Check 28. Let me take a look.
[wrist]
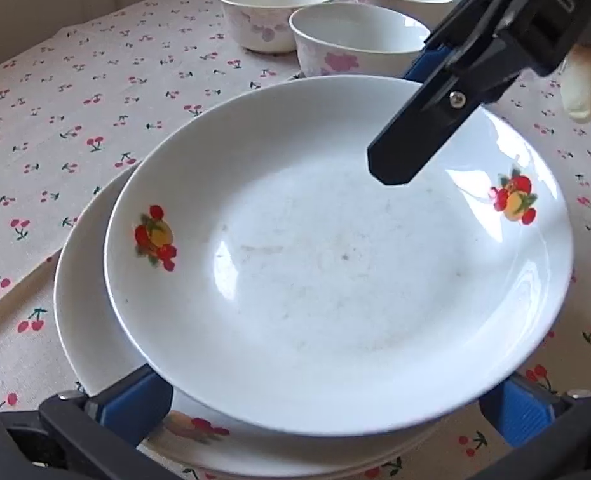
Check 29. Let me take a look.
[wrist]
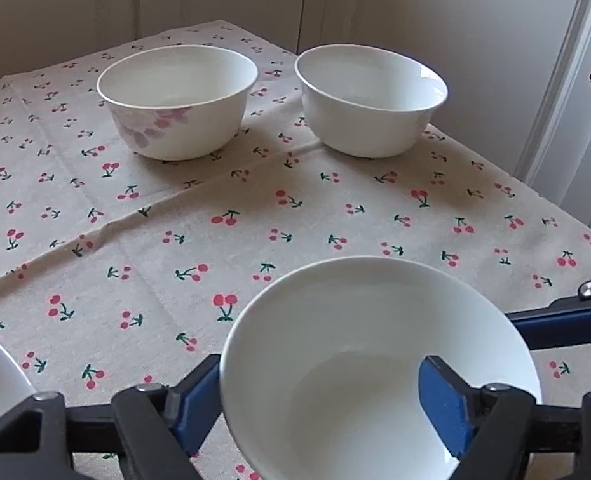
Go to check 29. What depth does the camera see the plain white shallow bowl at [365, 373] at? Approximately 16.6 centimeters.
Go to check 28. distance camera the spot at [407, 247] Roughly 19.3 centimeters.
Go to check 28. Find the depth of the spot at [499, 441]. Roughly 16.8 centimeters from the viewpoint.
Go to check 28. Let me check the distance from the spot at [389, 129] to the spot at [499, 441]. ~13.1 centimeters
